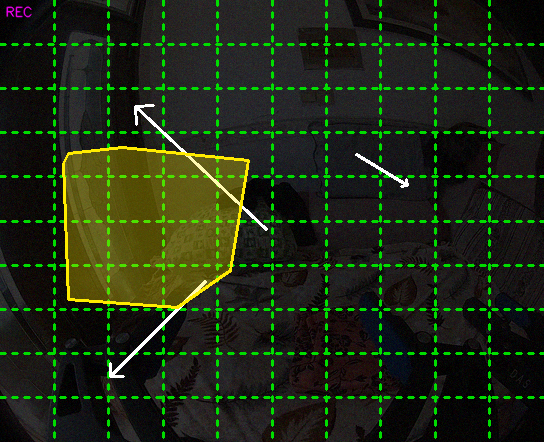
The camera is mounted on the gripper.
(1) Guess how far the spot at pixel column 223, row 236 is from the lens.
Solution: Somewhere near 0.758m.
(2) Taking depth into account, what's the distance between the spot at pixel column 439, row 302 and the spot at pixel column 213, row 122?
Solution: 1.341m or so.
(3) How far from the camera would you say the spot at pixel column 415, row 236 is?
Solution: The camera is 0.781m from the spot at pixel column 415, row 236.
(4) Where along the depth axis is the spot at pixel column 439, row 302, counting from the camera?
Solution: 0.488m from the camera.
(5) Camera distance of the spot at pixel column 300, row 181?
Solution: I'd estimate 1.088m.
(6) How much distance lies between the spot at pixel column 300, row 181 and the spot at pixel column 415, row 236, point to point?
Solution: approx 0.650m
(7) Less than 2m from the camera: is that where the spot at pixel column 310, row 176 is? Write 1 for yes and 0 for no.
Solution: 1
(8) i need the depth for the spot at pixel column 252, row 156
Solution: Around 1.081m.
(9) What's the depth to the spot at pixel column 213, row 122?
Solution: About 1.033m.
